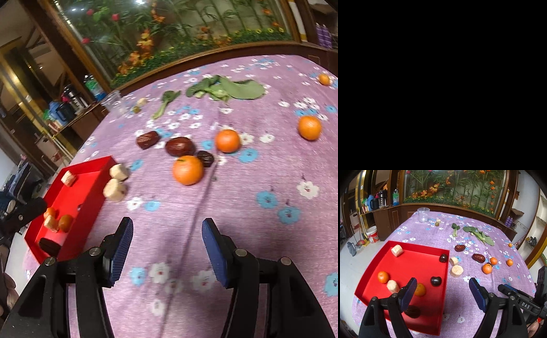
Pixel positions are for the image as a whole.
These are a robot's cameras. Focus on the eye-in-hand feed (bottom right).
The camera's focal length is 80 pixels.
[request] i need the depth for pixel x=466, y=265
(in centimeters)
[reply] Estimated at 26.1 centimeters.
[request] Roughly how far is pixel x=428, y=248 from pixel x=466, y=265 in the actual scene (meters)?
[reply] They're about 0.138 meters apart.
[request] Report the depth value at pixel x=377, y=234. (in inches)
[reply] I'd estimate 49.4 inches.
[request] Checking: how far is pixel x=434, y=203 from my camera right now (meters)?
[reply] Roughly 1.083 meters.
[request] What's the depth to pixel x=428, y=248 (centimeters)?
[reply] 25.5 centimeters.
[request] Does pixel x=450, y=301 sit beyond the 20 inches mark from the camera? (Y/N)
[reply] N
